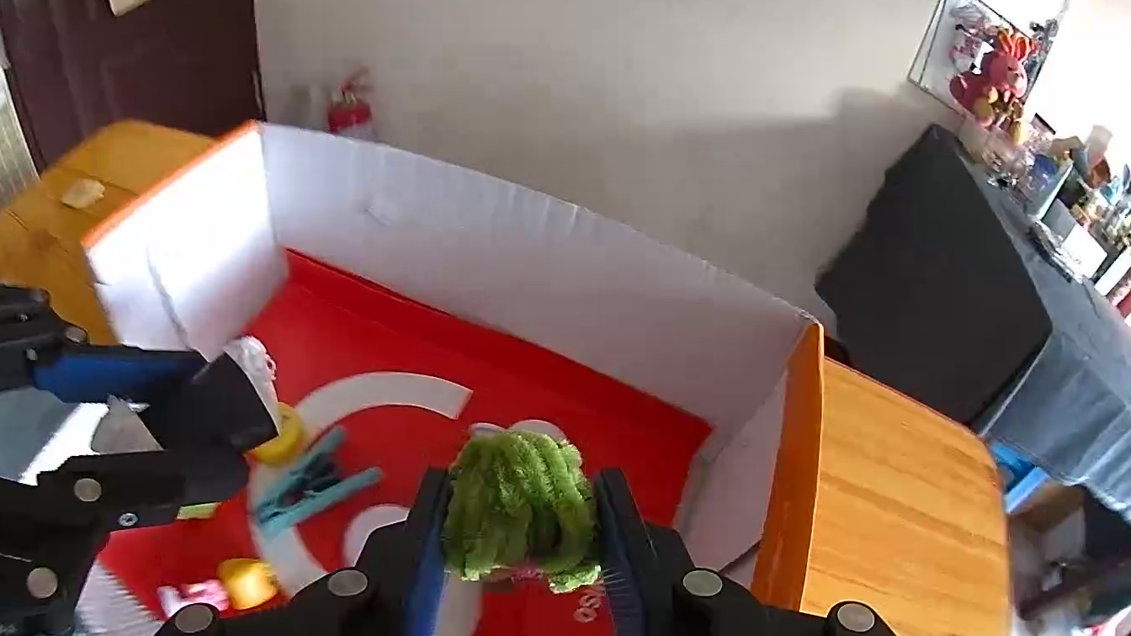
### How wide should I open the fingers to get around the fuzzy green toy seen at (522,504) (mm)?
Approximately 29 mm.

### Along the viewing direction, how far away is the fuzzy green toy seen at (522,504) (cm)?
Approximately 9.7 cm.

